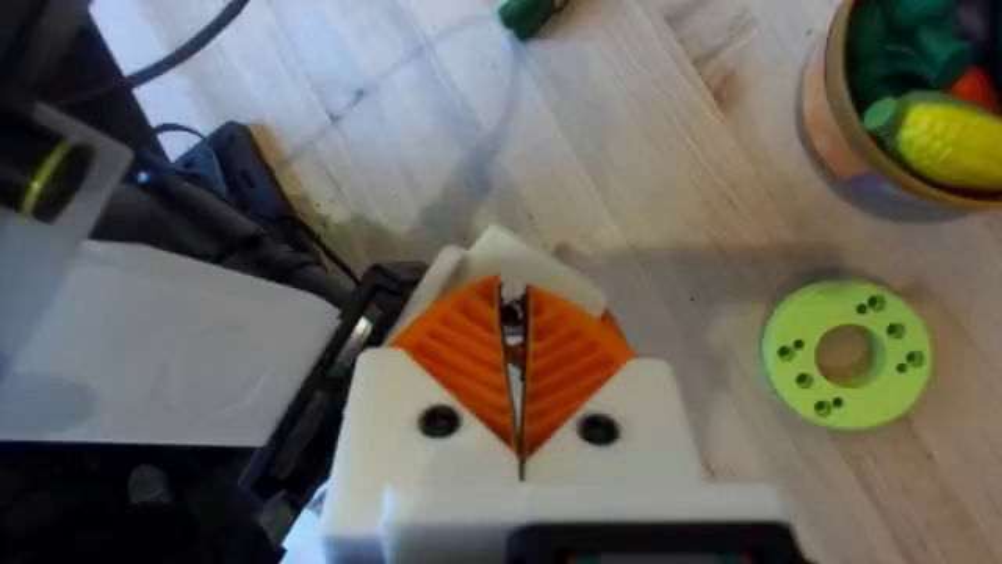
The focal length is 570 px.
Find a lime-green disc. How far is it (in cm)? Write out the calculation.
Position in the image: (861, 404)
Edges: (847, 281), (847, 428)
Size in the image = 428 − 281 = 147 px
Real size ≈ 8.7 cm
Distance = focal length × real size / size in the image = 570 × 8.7 / 147 = 33.7 cm
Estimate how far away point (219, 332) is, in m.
0.17
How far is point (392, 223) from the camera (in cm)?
40.9
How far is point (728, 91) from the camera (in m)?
0.36
